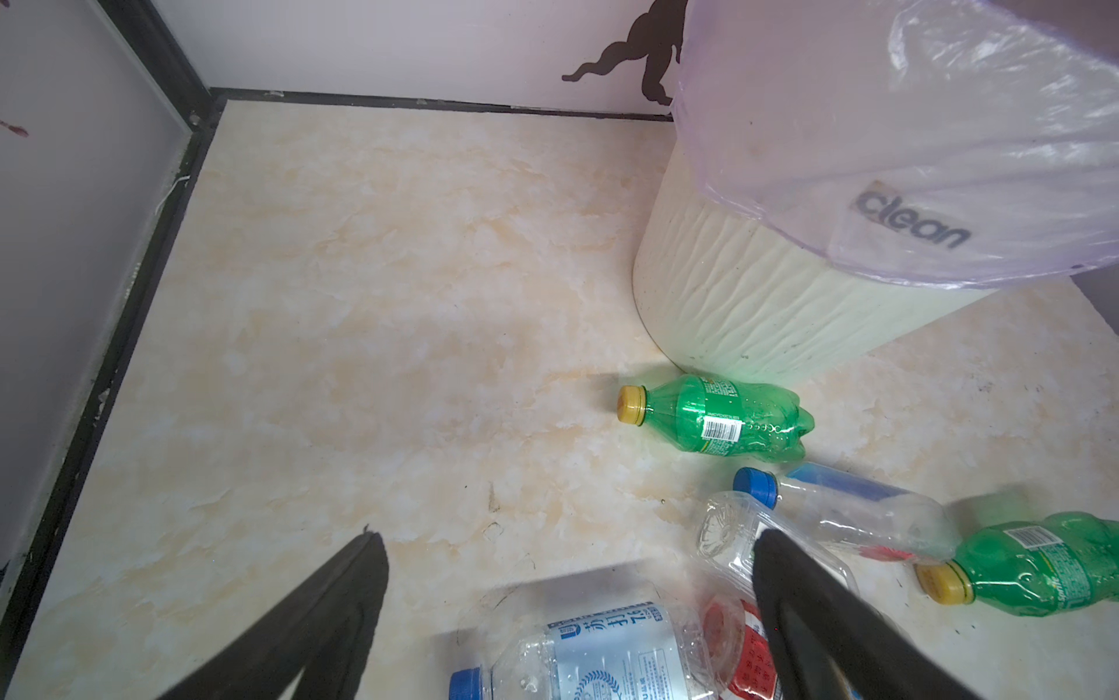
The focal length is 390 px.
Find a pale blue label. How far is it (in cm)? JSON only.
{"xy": [615, 647], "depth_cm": 24.0}
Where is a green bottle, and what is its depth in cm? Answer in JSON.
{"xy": [720, 416], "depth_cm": 31.3}
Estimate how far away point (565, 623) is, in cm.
25.6
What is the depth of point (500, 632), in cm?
27.9
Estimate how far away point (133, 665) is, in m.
0.245
